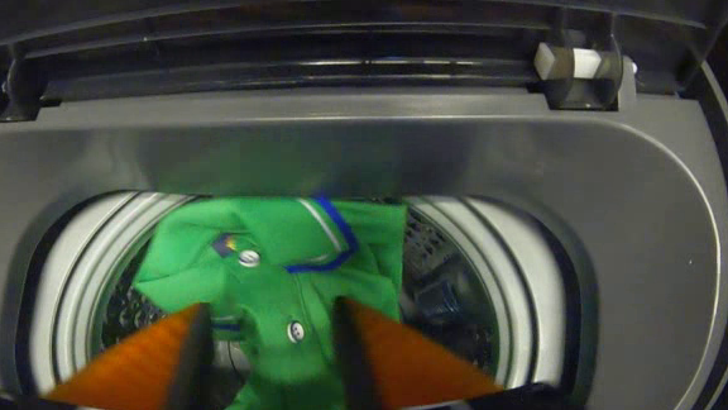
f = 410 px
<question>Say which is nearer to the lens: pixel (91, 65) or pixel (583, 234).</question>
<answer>Pixel (91, 65).</answer>
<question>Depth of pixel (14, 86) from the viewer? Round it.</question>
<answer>Roughly 0.12 m.</answer>
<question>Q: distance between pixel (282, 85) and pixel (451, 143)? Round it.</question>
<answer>Roughly 0.07 m.</answer>
